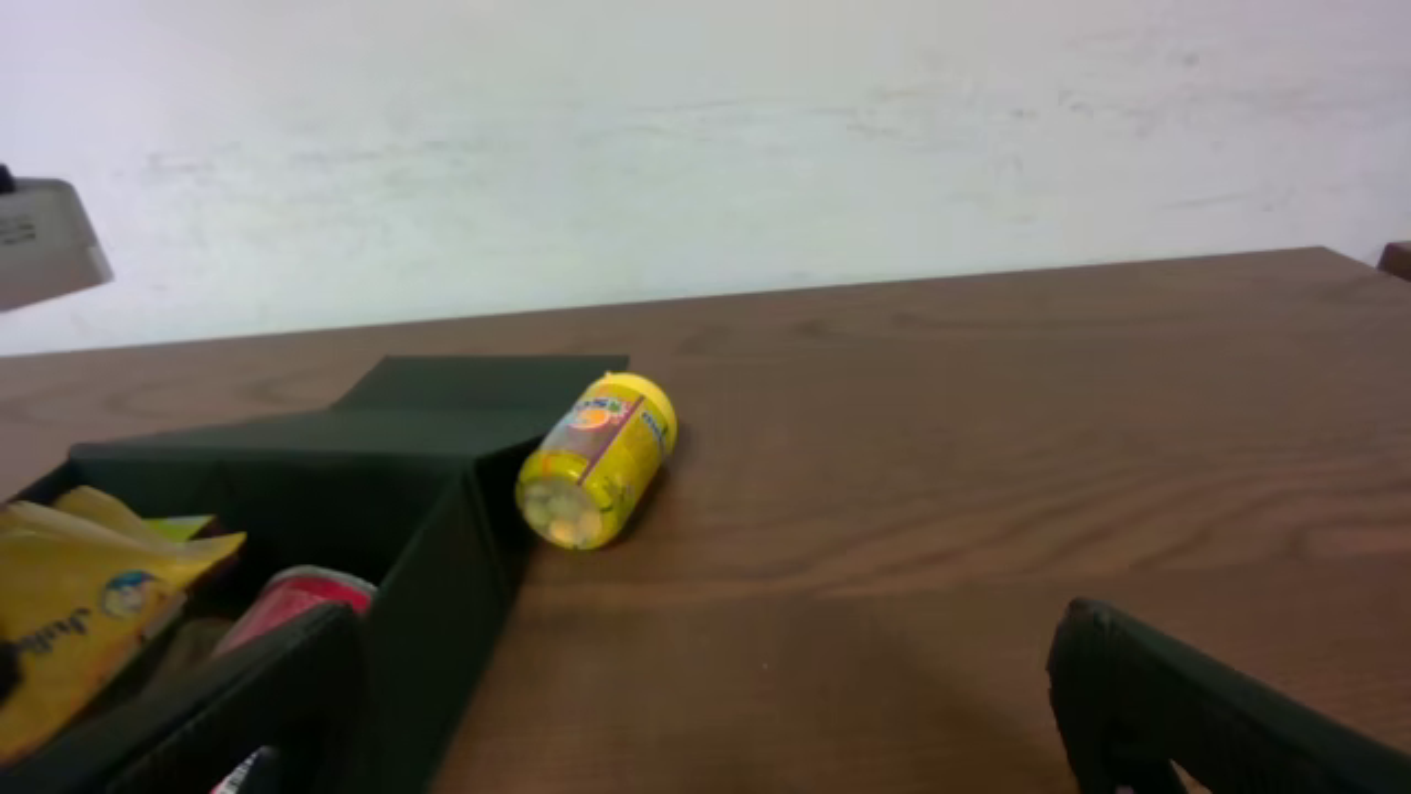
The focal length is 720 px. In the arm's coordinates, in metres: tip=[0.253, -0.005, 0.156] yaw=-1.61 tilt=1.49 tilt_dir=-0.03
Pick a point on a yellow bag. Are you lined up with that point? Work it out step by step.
Yellow bag: pixel (78, 607)
Spot straight below the gripper: below the image
Gap right in the image ≈ -0.204 m
Gap up in the image ≈ 0.093 m
Image right, in the arm's axes = (cos(yaw), sin(yaw)) = (cos(-1.61), sin(-1.61)) = (-0.039, -0.999)
Image up, in the arm's axes = (-sin(yaw), cos(yaw)) = (0.999, -0.039)
Move = gap right · image right + gap up · image up = -0.204 · (-0.039, -0.999) + 0.093 · (0.999, -0.039) = (0.101, 0.200) m
Target = tip + move = (0.253, -0.005) + (0.101, 0.200) = (0.354, 0.195) m
Length of the move = √(0.101² + 0.200²) = 0.224 m
Lined up (within 0.02 m)? 0.224 ≥ 0.02, so no
